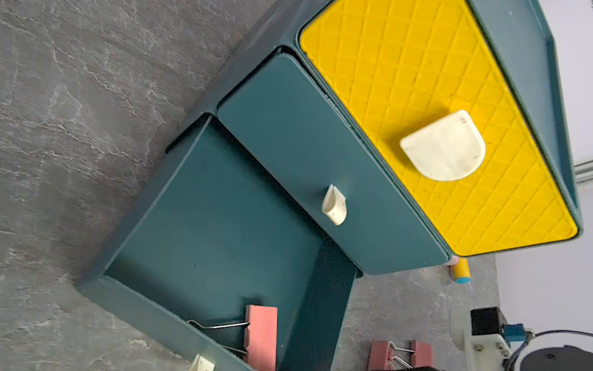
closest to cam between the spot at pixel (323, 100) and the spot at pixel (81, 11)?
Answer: The spot at pixel (323, 100) is closer.
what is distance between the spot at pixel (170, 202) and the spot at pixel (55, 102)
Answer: It comes to 10.1 centimetres.
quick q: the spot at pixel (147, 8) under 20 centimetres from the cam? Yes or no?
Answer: no
